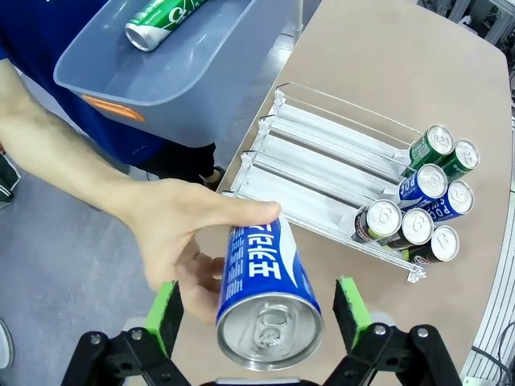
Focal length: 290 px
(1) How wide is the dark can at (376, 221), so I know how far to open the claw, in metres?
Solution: 0.048
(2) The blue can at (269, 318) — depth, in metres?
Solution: 0.154
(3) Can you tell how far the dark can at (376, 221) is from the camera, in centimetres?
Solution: 36.9
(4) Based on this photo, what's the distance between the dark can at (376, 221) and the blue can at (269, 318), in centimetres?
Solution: 26.6
